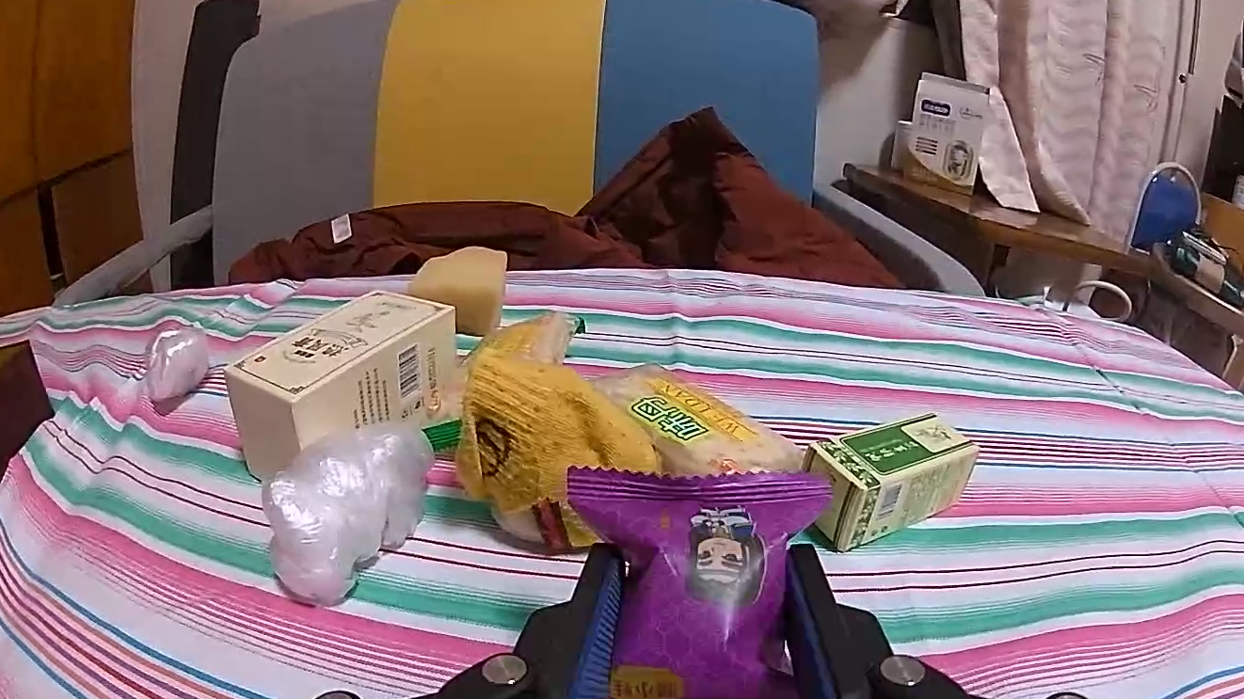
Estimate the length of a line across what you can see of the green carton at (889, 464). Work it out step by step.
Real size ≈ 4.2 cm
Opposite edges: (879, 426), (906, 528)
Apparent size = √((906 - 879)² + (528 - 426)²) = 106 px
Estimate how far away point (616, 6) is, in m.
0.796
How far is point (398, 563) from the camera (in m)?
0.170
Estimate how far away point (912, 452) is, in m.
0.211
